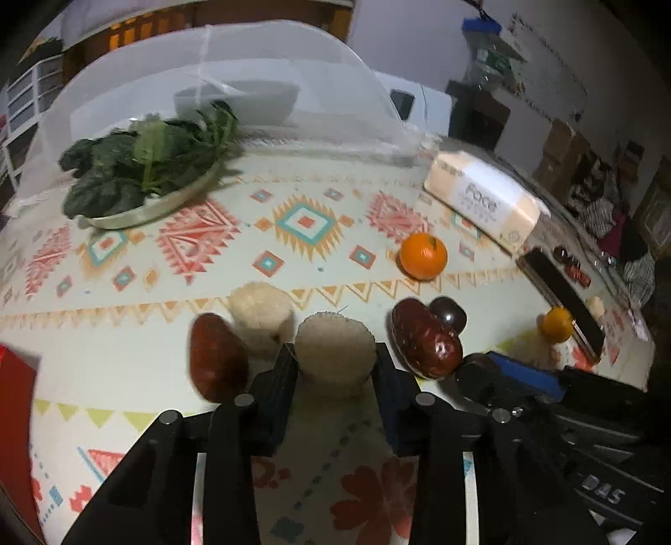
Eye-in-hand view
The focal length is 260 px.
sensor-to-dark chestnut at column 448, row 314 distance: 146 mm
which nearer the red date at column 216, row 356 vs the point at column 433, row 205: the red date at column 216, row 356
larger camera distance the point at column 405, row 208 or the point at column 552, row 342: the point at column 405, row 208
